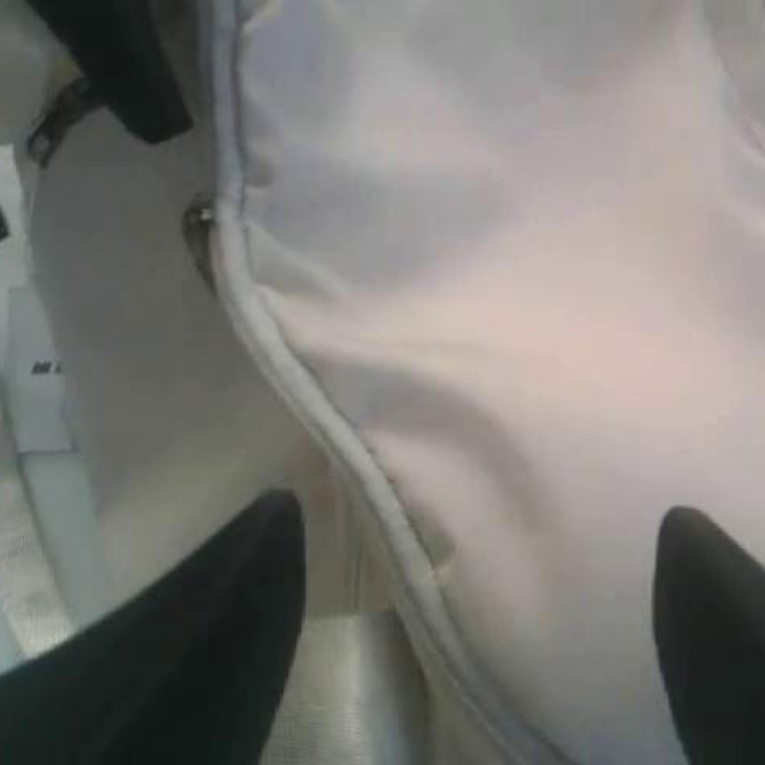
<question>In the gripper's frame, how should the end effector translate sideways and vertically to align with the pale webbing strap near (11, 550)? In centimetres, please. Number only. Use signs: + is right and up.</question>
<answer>[-17.3, -10.0]</answer>
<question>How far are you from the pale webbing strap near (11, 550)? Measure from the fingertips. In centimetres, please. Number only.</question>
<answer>25.0</answer>
